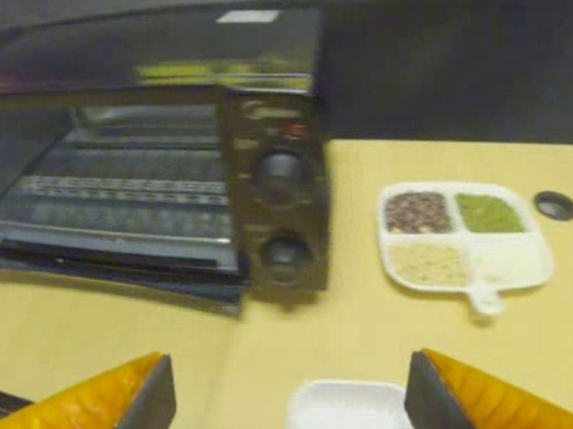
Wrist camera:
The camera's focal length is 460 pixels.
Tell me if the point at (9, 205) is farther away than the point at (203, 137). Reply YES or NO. NO.
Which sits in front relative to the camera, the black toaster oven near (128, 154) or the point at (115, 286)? The point at (115, 286).
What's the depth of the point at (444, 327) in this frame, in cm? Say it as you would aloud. Thirty-three centimetres.
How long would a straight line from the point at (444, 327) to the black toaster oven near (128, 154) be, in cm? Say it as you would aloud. Thirty-seven centimetres.
